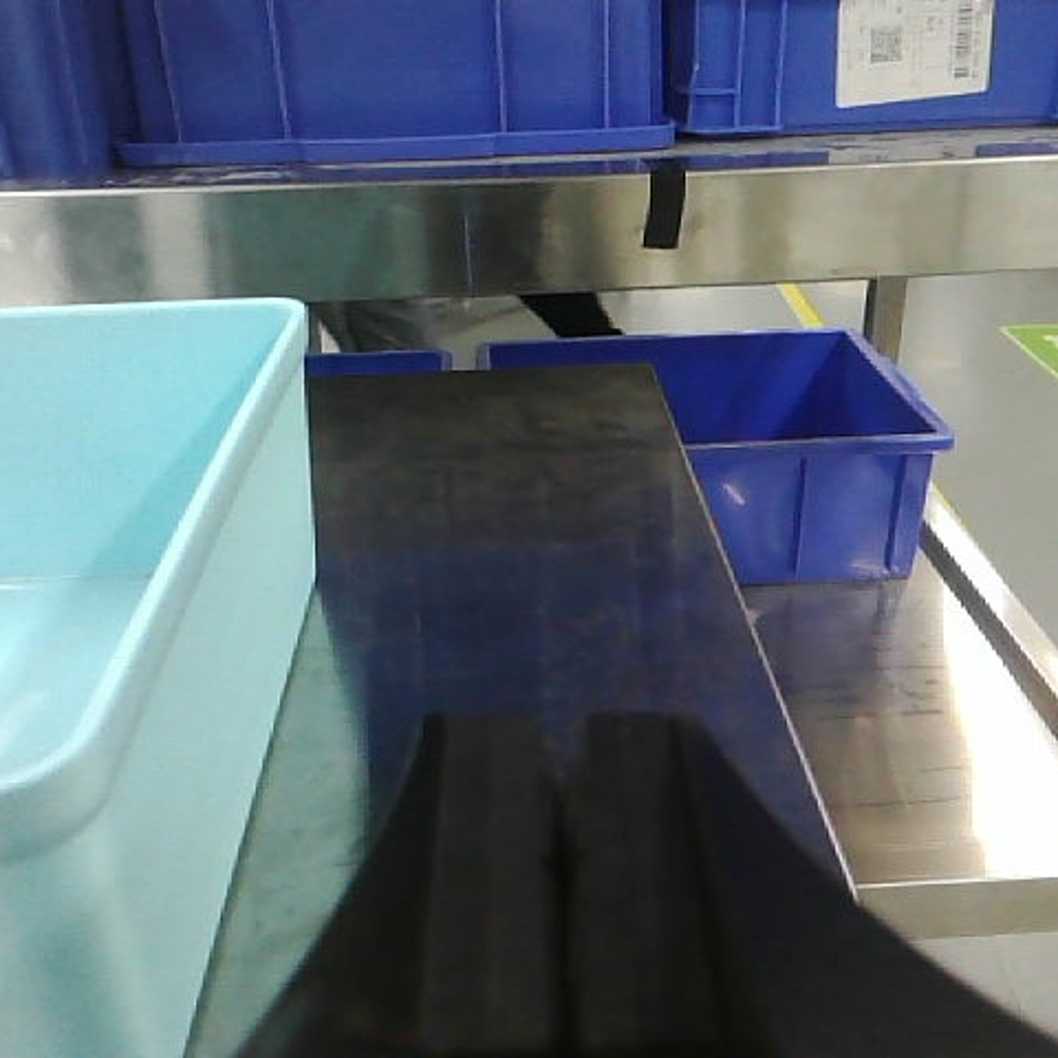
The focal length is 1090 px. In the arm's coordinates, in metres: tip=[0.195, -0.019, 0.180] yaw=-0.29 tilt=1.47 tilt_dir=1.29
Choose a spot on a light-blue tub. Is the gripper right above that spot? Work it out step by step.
Light-blue tub: at (82, 541)
Where the gripper would land: (554, 766)
Gap right in the picture ≈ -0.173 m
Gap up in the picture ≈ 0.252 m
Picture right, in the arm's axes = (cos(yaw), sin(yaw)) = (cos(-0.29), sin(-0.29)) = (0.958, -0.286)
Picture up, in the arm's axes = (-sin(yaw), cos(yaw)) = (0.286, 0.958)
Move = gap right * picture right + gap up * picture up = -0.173 * (0.958, -0.286) + 0.252 * (0.286, 0.958) = (-0.094, 0.291) m
Goal = tip + move = (0.195, -0.019) + (-0.094, 0.291) = (0.101, 0.272) m
Distance to move = sqrt((-0.094)^2 + 0.291^2) = 0.306 m
Lined up (within 0.02 m)? 0.306 >= 0.02, so no
